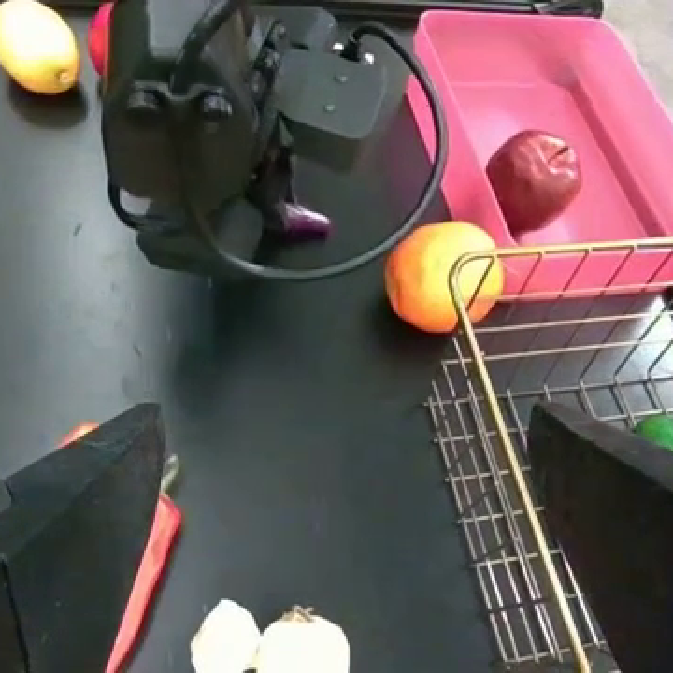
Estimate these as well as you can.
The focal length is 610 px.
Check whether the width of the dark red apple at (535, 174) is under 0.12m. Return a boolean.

True

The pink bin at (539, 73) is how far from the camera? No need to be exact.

0.57m

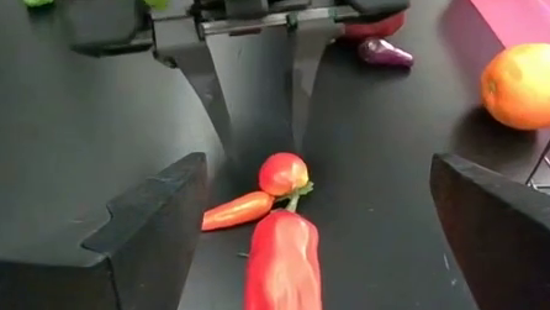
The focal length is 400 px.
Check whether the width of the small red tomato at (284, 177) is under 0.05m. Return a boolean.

True

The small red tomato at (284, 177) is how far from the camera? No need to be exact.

0.26m

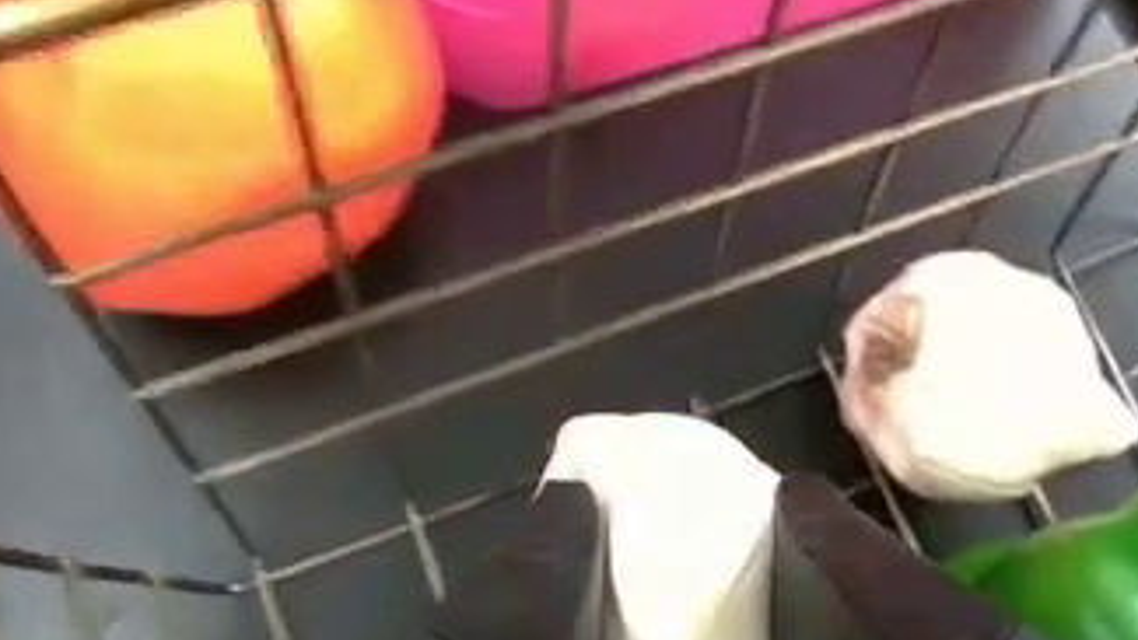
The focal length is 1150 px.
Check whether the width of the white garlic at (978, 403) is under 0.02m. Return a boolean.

False

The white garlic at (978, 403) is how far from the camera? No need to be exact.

0.19m

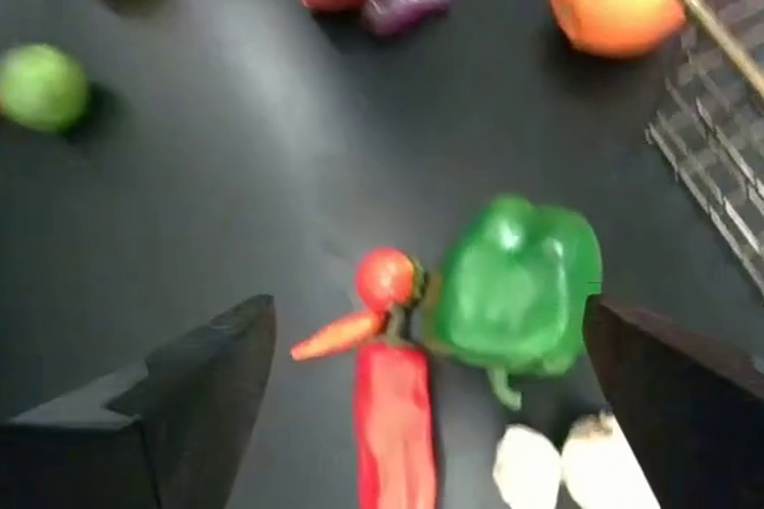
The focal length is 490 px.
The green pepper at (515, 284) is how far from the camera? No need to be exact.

0.19m

